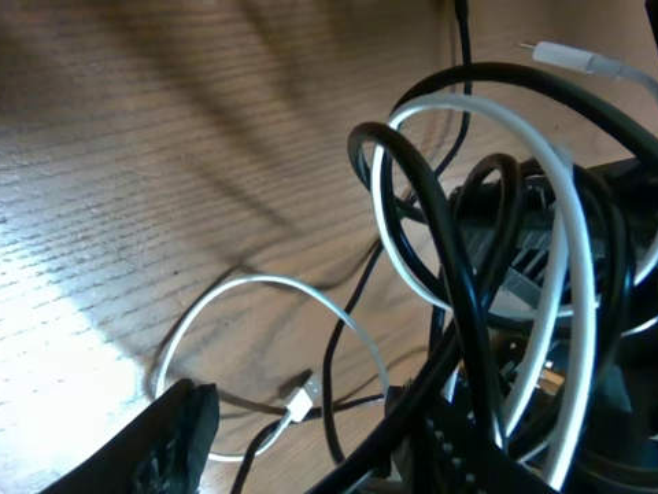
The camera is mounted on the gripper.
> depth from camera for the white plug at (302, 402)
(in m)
0.266
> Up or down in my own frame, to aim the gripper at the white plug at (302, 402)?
down
